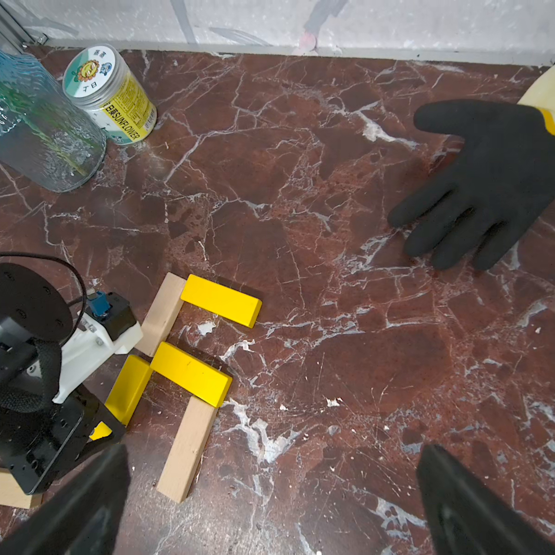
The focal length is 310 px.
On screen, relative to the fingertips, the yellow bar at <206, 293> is higher.
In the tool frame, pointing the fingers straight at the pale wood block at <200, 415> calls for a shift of 0.076 m left and 0.174 m down.
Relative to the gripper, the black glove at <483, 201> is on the right.
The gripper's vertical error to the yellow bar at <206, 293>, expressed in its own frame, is 0.086 m down.
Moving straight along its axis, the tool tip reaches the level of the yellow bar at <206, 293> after 0.249 m.
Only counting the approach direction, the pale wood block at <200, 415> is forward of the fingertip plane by 0.167 m.
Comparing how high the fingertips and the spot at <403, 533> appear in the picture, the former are higher.
